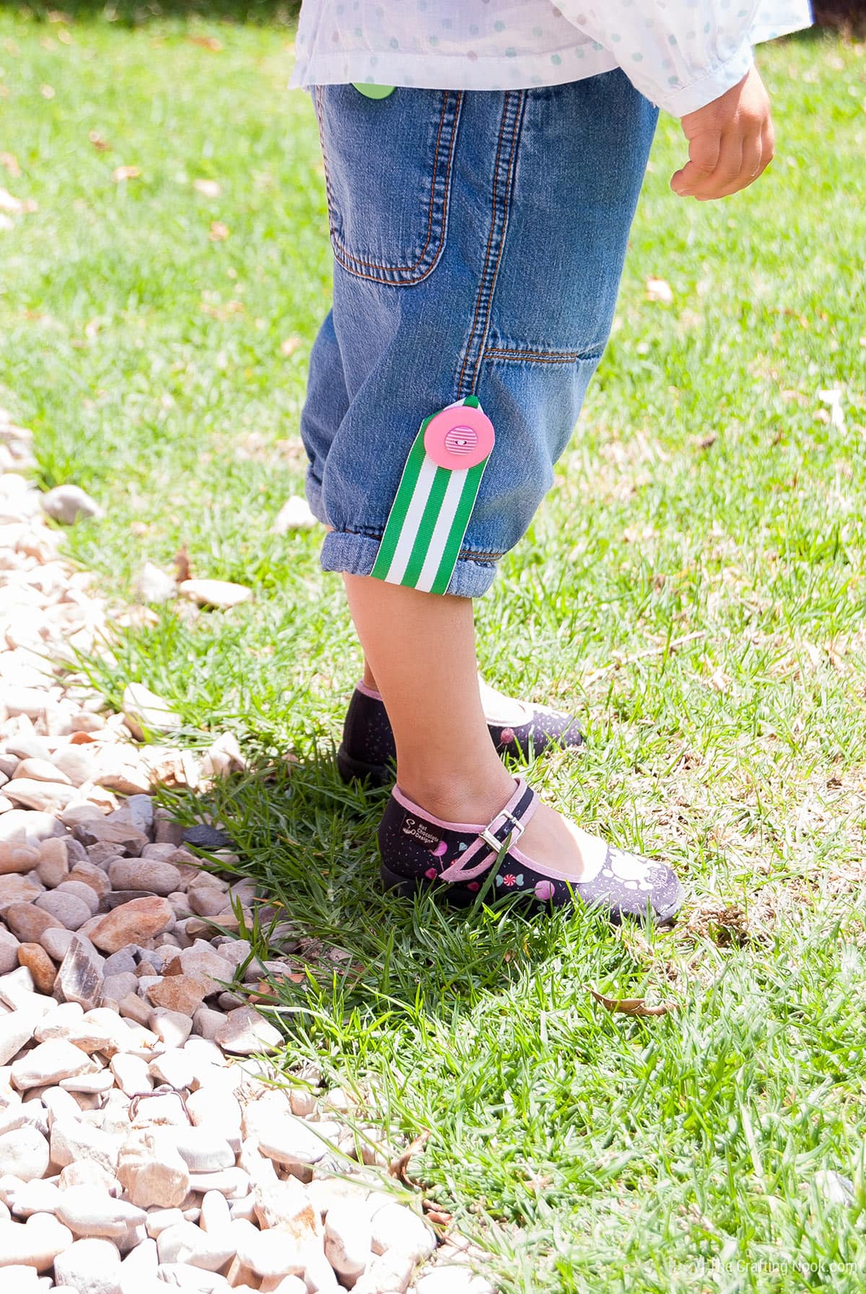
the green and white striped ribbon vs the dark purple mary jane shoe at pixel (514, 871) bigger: dark purple mary jane shoe
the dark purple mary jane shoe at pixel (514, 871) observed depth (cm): 103
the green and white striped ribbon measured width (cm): 4
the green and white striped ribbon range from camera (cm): 94
